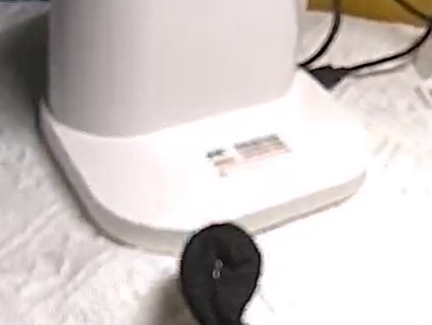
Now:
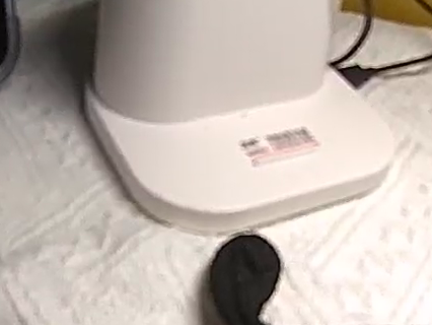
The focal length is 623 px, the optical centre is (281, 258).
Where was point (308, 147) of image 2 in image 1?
[279, 154]
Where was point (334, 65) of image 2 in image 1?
[303, 66]
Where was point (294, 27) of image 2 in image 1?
[258, 26]
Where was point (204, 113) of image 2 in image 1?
[165, 123]
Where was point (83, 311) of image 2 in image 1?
out of view
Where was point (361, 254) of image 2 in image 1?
[342, 266]
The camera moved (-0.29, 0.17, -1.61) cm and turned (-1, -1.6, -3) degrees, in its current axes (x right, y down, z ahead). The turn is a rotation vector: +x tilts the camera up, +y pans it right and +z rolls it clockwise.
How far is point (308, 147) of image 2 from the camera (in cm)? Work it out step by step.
Same point in image 1: (279, 154)
Lens distortion: small
Corrected for the turn = (279, 154) rotated by (1, 1.6, 3) degrees = (302, 143)
Disparity in x = 302 - 308 = -6 px, too small to triangulate
Estimated depth ≈ 22.1 cm
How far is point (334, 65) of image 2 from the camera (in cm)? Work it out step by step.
Same point in image 1: (303, 66)
Lens distortion: too large to triangulate
Estimated depth ≈ 27.0 cm
